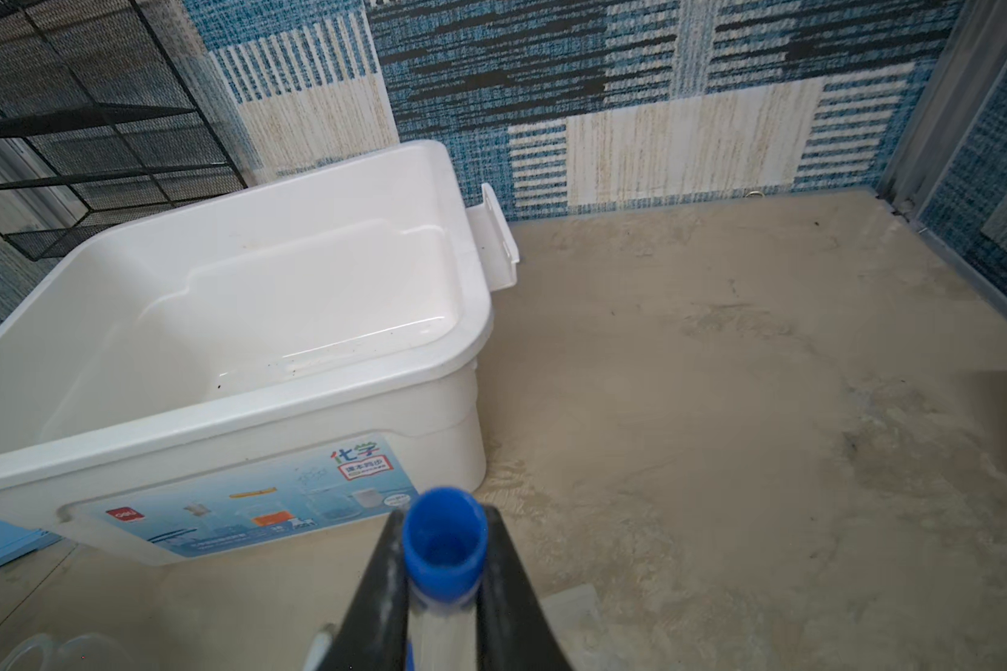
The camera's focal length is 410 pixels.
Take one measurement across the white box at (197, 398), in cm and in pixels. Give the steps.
Physical size: about 26.7 cm
Edge pixels: (148, 218), (239, 549)
Apparent size = sqrt((239 - 148)^2 + (549 - 218)^2) = 343 px
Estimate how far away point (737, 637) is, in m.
0.221
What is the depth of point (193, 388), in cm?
41.6
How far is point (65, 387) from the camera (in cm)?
30.0
